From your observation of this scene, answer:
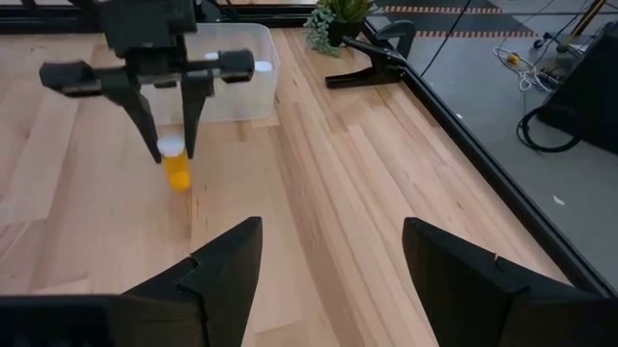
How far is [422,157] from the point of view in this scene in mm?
447

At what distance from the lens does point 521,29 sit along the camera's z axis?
122.13 inches

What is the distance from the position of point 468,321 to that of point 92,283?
0.324 m

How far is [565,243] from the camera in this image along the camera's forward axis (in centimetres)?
35.4

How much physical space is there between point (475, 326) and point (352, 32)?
622 mm

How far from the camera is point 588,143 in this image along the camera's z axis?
194.5 cm

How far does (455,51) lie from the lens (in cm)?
265.0

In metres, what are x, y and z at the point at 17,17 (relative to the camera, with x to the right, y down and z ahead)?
(-0.503, -0.276, 0.543)

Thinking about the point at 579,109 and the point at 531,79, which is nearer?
the point at 579,109

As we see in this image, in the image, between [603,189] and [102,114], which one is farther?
[603,189]

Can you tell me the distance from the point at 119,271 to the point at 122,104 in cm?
15.7

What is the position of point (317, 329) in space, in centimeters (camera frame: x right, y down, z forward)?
(0.9, 13.8, 28.1)

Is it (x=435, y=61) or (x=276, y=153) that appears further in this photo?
(x=435, y=61)

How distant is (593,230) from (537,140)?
0.634 metres

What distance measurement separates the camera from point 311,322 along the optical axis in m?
0.285

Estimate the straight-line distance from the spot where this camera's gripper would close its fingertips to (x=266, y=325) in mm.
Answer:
211

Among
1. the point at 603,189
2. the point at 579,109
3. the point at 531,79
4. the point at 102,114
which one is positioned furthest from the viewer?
the point at 531,79

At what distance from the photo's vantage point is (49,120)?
413 millimetres

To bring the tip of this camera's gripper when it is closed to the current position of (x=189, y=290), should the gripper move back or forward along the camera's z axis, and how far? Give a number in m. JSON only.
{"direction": "back", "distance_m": 0.051}

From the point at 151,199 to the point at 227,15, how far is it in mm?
465

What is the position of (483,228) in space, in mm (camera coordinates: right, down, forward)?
(213, 64, 377)

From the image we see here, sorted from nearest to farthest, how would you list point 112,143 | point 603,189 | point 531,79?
point 112,143 < point 603,189 < point 531,79

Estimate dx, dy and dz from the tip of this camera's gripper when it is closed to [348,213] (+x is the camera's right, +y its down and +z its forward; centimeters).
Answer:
(3.8, 2.6, 26.0)

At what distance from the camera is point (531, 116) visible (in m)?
1.951

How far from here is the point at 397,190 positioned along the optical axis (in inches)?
15.81

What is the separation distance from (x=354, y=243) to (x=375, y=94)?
0.296 meters

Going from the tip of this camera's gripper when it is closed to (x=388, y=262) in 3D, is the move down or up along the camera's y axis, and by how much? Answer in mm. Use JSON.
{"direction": "down", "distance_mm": 74}
